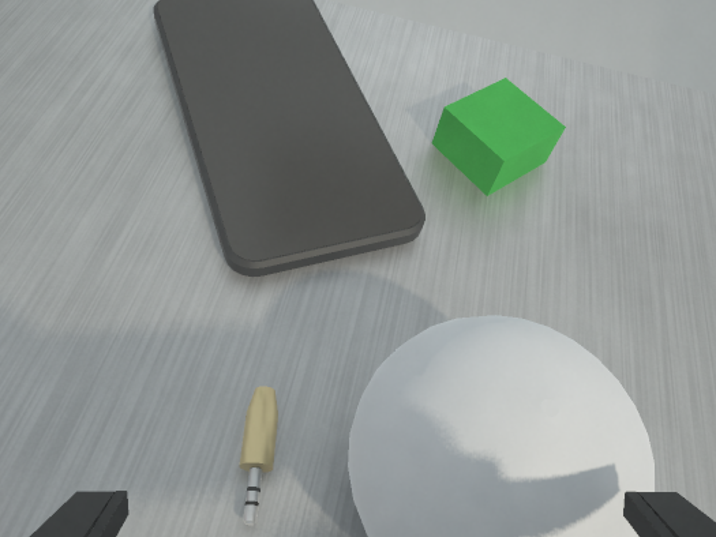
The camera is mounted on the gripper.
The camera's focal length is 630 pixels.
to get to the phone, which way does the gripper go and how far on each axis
(Unit: cm) A rough figure will do. Answer in a sentence.
Answer:
The hand-frame displacement from the fingertips to the phone is 3 centimeters to the left, 6 centimeters up and 14 centimeters forward.
how far is the spot at (475, 401) away from the gripper tips
(Unit: cm) A rough figure will do. Answer in a sentence.
Answer:
The spot at (475, 401) sits 3 centimeters from the gripper's fingertips.
Looking at this frame, should the TCP go left to align with the ball?
Answer:
Nope
what's the side-to-side gap from the fingers to the block
(Unit: cm) A rough figure will do. Answer in a sentence.
Answer:
The left-right offset of the block with respect to the end effector is 5 centimeters to the right.
